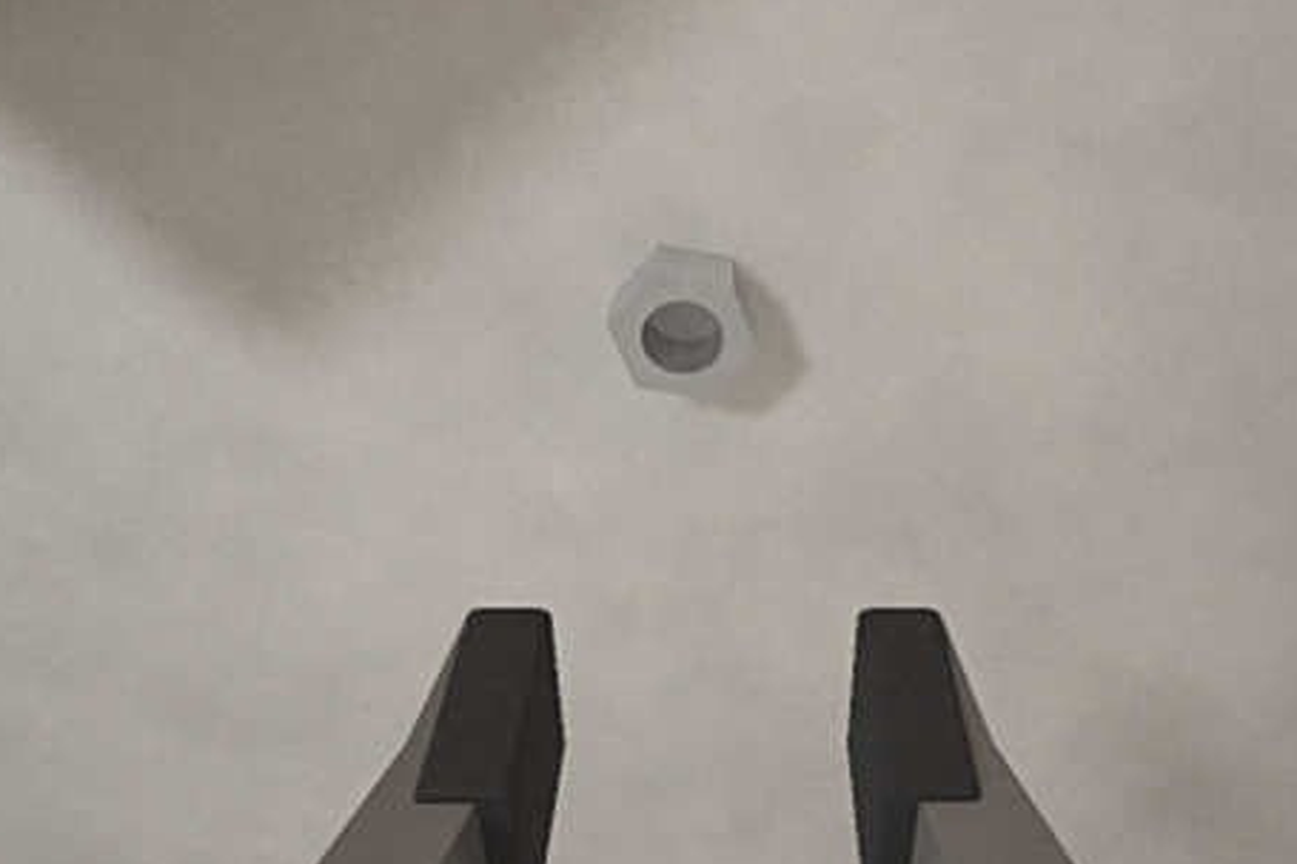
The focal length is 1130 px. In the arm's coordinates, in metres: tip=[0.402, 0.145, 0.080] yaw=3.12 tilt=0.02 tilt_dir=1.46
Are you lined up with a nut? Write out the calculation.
Nut: pixel (668, 355)
Where the gripper would land: (719, 229)
Error right in the picture ≈ -0.010 m
Error up in the picture ≈ -0.024 m
Picture right, in the arm's axes = (cos(yaw), sin(yaw)) = (cos(3.12), sin(3.12)) = (-1.000, 0.022)
Picture up, in the arm's axes = (-sin(yaw), cos(yaw)) = (-0.022, -1.000)
Move = error right × picture right + error up × picture up = -0.010 × (-1.000, 0.022) + (-0.024) × (-0.022, -1.000) = (0.011, 0.024) m
New position = tip + move = (0.402, 0.145) + (0.011, 0.024) = (0.413, 0.169) m
Distance to move = √(0.011² + 0.024²) = 0.026 m
Lined up (within 0.02 m)? 0.026 ≥ 0.02, so no
